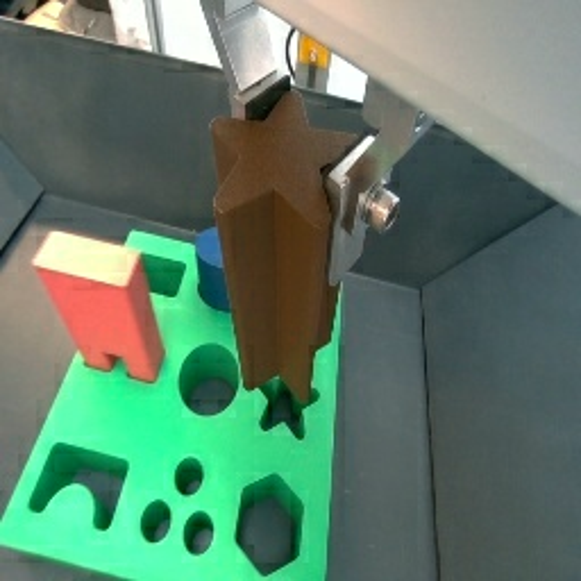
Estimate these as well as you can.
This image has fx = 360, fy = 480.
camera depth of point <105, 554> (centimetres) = 24.2
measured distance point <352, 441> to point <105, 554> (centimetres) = 22.0
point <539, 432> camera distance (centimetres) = 28.8
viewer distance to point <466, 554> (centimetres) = 28.8
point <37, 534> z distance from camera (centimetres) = 24.4
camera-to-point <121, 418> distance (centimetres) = 28.7
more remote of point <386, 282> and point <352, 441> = point <386, 282>
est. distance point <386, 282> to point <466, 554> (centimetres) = 23.4
